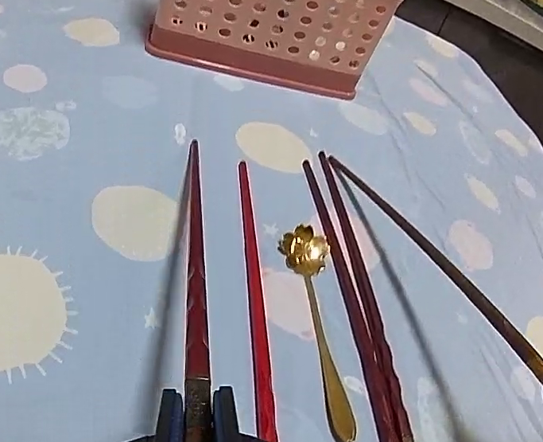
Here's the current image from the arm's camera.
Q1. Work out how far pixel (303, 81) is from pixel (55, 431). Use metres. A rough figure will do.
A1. 0.33m

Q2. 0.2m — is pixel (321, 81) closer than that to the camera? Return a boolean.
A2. false

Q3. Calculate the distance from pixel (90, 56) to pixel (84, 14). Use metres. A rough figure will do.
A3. 0.08m

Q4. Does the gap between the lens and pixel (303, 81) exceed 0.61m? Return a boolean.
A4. false

